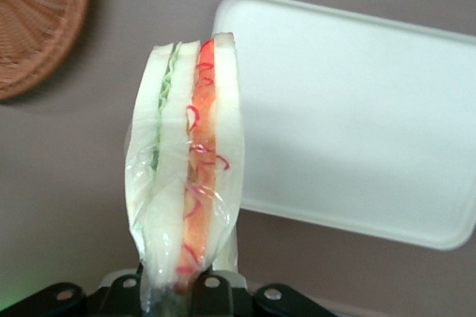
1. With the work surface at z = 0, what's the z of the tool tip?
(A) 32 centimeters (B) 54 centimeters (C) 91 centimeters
A
